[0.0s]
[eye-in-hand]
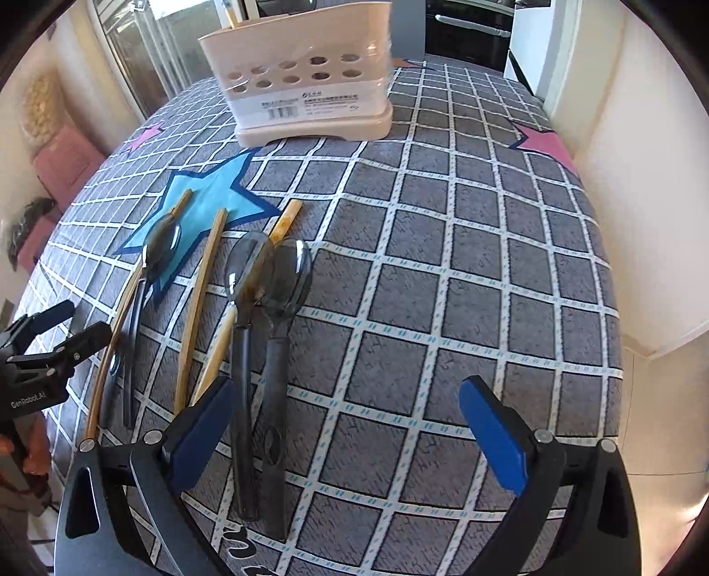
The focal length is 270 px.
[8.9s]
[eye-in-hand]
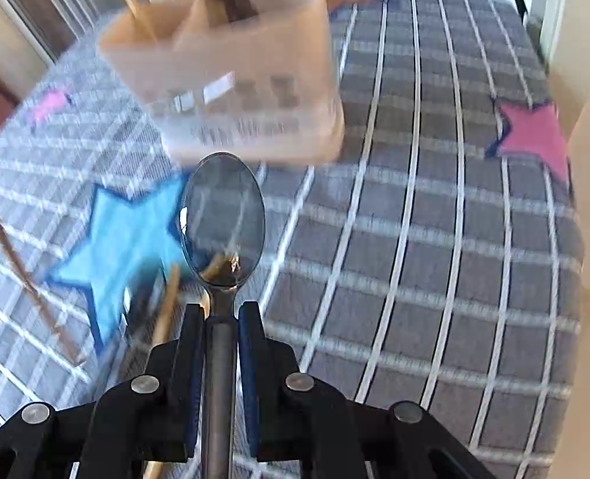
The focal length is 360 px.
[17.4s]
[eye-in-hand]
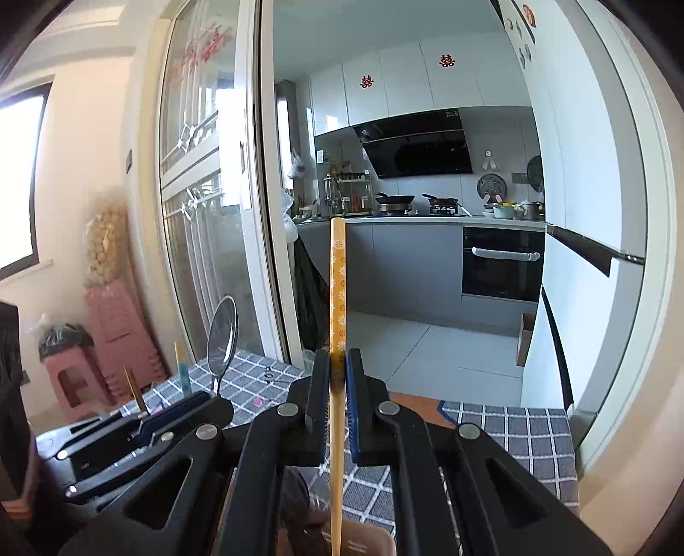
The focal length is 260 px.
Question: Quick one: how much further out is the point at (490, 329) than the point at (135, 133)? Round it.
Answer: 33 inches

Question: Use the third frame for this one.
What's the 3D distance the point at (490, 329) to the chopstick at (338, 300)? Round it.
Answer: 72 inches

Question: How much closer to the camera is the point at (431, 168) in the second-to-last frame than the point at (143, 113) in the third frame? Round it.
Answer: 18 inches

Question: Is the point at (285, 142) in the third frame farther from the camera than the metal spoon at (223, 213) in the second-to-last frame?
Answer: yes

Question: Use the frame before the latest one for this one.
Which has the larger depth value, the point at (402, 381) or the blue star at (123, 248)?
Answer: the blue star at (123, 248)

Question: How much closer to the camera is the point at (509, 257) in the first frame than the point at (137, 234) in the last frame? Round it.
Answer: 30 inches

